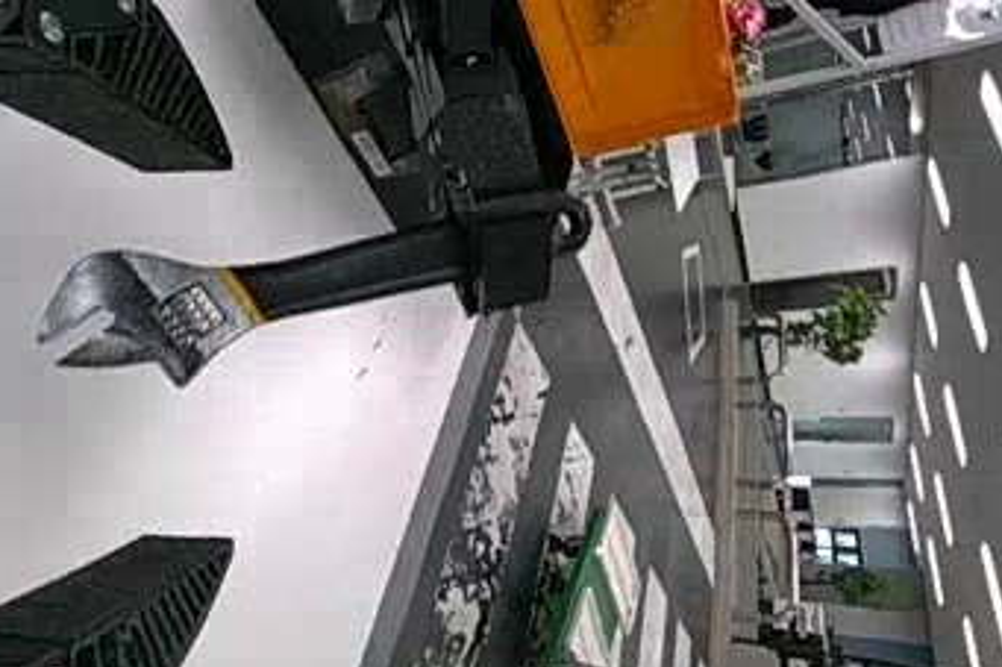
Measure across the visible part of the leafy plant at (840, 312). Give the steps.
True span ≈ 86.2 cm
Edge pixels: (820, 350), (853, 288)
Apparent span = √((853 − 820)² + (350 − 288)²) = 70 px
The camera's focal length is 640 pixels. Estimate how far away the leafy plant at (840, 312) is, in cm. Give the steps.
Depth = focal length × true span ÷ apparent span = 640 × 86.2 ÷ 70 = 788.1 cm
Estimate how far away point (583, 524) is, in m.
3.227
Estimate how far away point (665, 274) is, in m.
5.372
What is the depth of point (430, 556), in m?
2.002
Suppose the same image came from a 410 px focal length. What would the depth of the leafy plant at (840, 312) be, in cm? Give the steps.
Depth = focal length × true span ÷ apparent span = 410 × 86.2 ÷ 70 = 504.9 cm
